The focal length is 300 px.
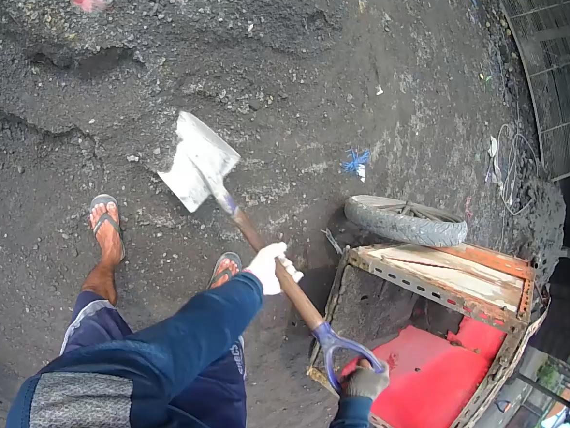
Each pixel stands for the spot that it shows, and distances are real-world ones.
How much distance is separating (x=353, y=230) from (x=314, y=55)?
803mm

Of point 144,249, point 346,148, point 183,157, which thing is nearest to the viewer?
point 183,157

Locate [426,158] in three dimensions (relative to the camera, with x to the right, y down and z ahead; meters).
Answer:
(0.816, -0.282, 1.527)

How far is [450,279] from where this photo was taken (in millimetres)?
729

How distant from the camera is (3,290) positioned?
2.667 feet

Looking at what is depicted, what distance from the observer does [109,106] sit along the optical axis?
2.409ft

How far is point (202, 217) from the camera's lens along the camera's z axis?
1.085 m

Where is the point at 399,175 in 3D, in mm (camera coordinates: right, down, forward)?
(607, -184, 1467)

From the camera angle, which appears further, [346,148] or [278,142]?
[346,148]

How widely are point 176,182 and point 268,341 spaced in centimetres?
88.5

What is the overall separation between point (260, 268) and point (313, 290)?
0.756 metres

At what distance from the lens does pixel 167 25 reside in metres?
0.687

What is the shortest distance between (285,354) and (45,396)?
141.1 centimetres

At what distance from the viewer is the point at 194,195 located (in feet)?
2.887

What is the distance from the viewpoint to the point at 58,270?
2.949ft

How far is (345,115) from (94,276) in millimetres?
1168

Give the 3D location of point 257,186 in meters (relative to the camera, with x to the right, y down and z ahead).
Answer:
(-0.106, -0.105, 1.154)

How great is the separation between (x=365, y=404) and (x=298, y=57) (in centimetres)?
114.5

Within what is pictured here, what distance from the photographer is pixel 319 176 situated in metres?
1.276

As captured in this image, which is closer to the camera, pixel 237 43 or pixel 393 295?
pixel 237 43

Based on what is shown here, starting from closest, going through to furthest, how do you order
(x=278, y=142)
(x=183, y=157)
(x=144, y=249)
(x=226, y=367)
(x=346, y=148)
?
(x=226, y=367) < (x=183, y=157) < (x=144, y=249) < (x=278, y=142) < (x=346, y=148)

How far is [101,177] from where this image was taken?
2.773 feet
